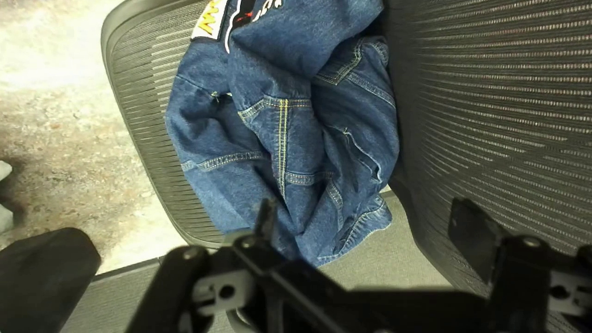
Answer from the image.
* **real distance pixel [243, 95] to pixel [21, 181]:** 110.5 cm
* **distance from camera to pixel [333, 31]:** 40.9 cm
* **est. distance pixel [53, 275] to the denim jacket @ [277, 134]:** 99.3 cm
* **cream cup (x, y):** can't see any cream cup
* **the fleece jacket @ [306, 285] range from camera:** no fleece jacket visible
